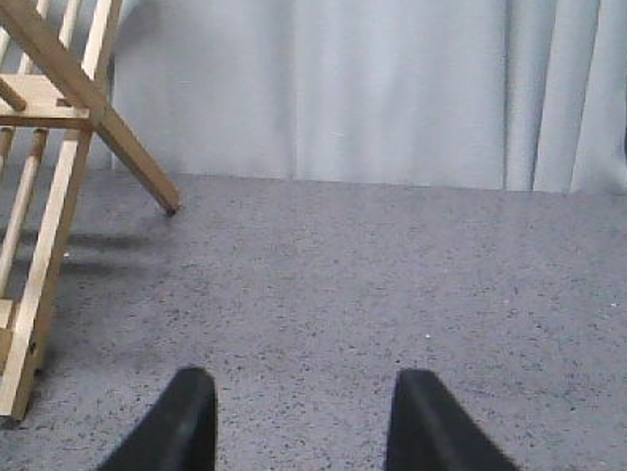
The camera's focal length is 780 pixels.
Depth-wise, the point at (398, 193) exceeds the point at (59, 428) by 285 mm.
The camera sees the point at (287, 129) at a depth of 741 mm.
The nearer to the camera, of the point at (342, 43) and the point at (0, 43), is the point at (0, 43).
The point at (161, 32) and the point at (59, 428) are 379 mm apart.
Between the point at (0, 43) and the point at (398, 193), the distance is 357 mm.
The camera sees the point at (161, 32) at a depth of 685 mm.
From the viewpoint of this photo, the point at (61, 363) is 487 mm away.
